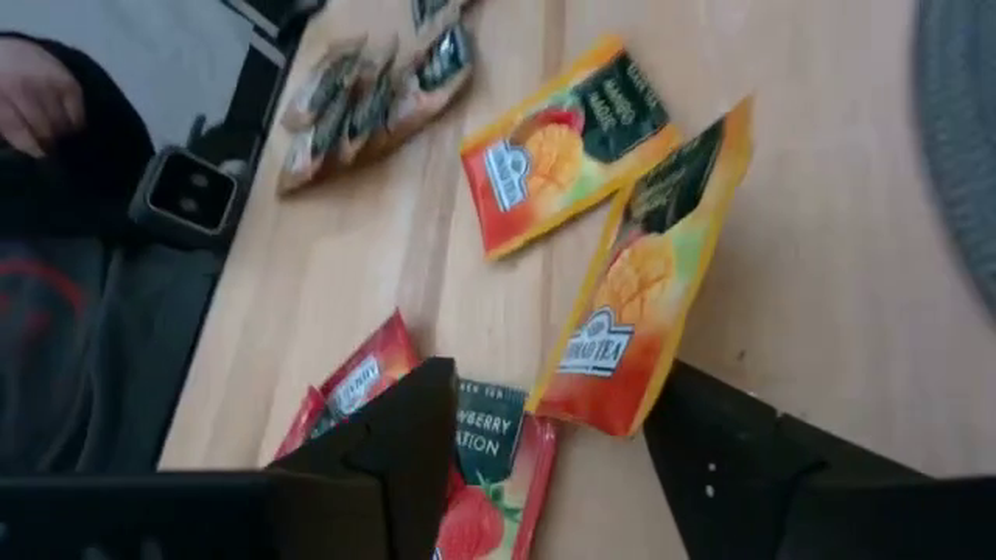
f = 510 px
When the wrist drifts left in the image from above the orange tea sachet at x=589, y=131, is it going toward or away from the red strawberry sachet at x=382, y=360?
Toward
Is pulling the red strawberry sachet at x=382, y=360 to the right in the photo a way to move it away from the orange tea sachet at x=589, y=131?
No
